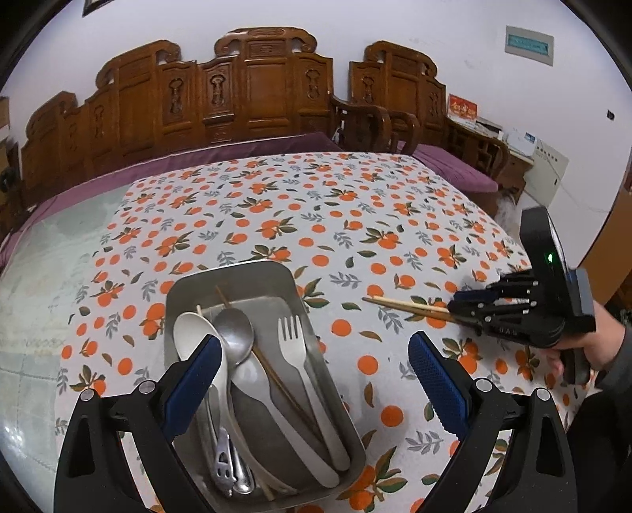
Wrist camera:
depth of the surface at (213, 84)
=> I'd estimate 86.2 cm.
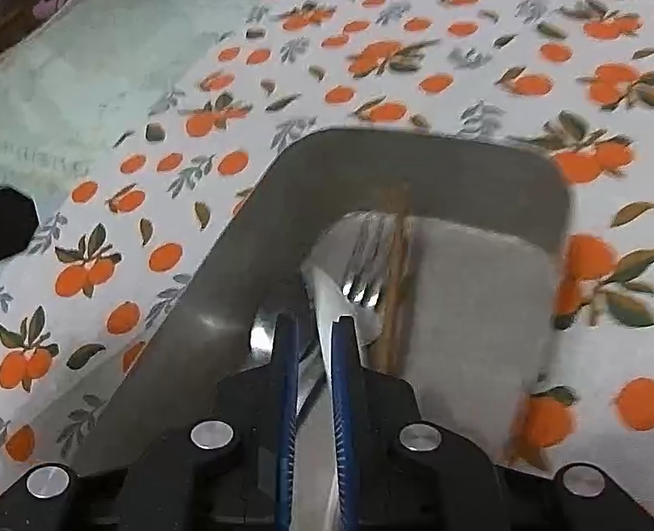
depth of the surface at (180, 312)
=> I'd estimate 18.7 cm.
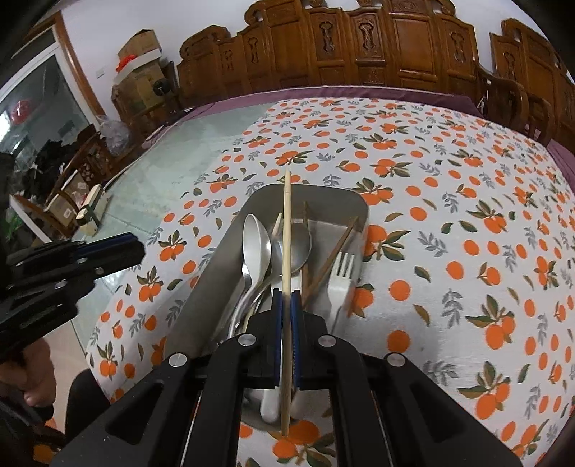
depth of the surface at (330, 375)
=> I'd estimate 6.5 cm.
